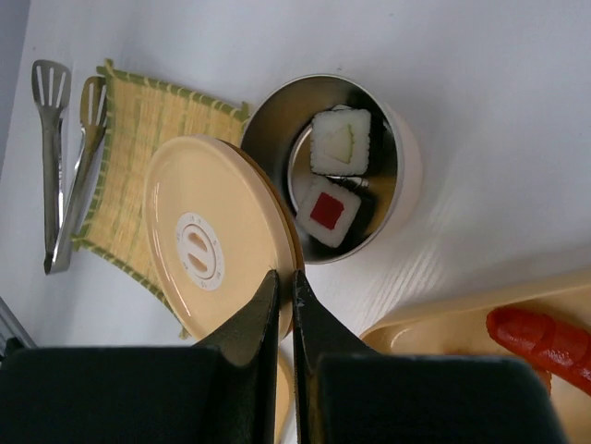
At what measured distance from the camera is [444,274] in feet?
0.798

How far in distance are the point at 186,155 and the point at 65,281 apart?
1.428 feet

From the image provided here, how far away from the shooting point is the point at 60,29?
18.27 inches

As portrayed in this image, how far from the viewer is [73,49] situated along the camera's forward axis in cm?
45.2

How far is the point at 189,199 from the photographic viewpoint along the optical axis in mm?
177

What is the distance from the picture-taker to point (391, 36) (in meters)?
0.252

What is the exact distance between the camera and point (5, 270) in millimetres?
588

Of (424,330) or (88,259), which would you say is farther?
(88,259)

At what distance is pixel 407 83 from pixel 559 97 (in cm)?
8.9

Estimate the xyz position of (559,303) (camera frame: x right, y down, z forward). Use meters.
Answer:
(0.153, 0.045, 0.207)

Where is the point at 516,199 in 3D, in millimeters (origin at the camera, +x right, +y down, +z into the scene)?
(135, -16, 219)

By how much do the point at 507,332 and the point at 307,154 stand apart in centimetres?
17.8

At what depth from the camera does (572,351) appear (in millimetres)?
186

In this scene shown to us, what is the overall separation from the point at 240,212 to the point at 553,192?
0.604 ft

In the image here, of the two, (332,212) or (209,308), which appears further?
(332,212)

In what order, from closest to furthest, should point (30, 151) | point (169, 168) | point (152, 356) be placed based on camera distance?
point (152, 356) < point (169, 168) < point (30, 151)

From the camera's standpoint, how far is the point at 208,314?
19.3 cm

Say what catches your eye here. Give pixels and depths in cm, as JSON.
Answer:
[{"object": "round lid", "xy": [199, 252], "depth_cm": 18.5}, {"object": "food", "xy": [340, 141], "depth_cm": 22.2}]
